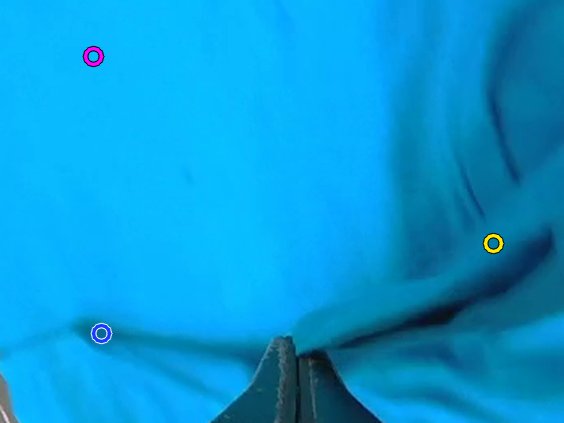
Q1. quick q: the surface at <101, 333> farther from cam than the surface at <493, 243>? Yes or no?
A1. Yes

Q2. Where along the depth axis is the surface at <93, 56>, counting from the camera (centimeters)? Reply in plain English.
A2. The surface at <93, 56> lies at roughly 34.3 cm from the camera.

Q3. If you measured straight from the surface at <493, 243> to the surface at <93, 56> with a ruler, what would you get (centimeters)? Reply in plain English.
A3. The straight-line distance between the surface at <493, 243> and the surface at <93, 56> is 23.5 cm.

